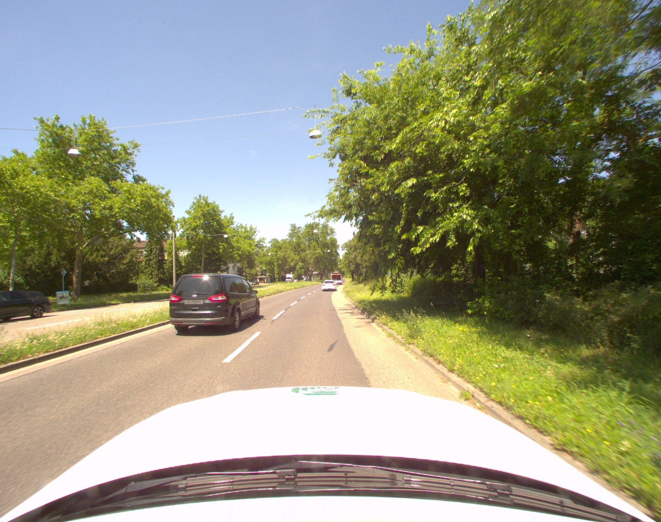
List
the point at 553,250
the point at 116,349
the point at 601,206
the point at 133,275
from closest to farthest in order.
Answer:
the point at 116,349
the point at 601,206
the point at 553,250
the point at 133,275

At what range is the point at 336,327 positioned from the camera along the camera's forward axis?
9318 mm

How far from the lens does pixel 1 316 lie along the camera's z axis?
12272 millimetres

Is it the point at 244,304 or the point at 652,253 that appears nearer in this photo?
the point at 652,253

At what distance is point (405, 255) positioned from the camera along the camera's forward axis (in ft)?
37.8

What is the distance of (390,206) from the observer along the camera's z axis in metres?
8.79

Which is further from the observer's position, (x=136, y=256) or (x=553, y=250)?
(x=136, y=256)

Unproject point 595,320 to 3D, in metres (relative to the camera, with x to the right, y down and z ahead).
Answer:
(5.03, 1.14, 5.99)

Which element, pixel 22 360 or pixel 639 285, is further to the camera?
pixel 639 285

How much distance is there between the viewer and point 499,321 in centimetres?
825

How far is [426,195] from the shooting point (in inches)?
305

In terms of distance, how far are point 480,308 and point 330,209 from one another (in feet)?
21.1

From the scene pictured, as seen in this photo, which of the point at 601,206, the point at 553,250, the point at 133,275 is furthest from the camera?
the point at 133,275

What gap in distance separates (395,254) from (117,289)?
46.0m

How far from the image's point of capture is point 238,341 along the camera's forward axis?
23.4 feet

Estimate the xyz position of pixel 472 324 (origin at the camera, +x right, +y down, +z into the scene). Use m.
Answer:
(3.39, 1.52, 7.37)

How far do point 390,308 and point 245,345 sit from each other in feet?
20.1

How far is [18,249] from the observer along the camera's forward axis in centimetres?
2022

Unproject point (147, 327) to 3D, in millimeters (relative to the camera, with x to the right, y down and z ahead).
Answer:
(-5689, 2019, 8715)

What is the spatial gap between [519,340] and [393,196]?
13.1 feet

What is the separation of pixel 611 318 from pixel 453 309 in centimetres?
580

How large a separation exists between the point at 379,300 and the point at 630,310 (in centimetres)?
1036

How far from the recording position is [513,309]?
7.60 metres
